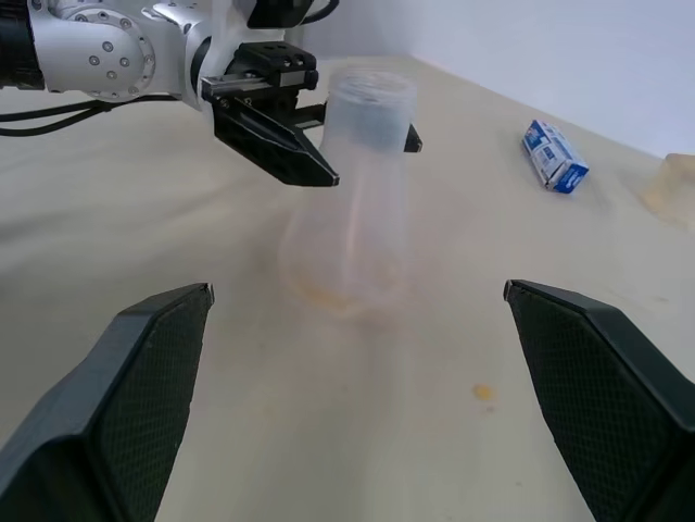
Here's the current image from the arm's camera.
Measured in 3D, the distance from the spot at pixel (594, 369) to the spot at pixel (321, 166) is 15.5 cm.
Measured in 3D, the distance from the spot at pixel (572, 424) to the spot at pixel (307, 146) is 16.5 cm.
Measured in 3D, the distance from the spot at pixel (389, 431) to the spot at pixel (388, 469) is 1.9 cm.
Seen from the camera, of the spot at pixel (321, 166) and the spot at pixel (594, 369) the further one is the spot at pixel (321, 166).
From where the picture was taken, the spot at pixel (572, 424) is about 7.5 cm away.
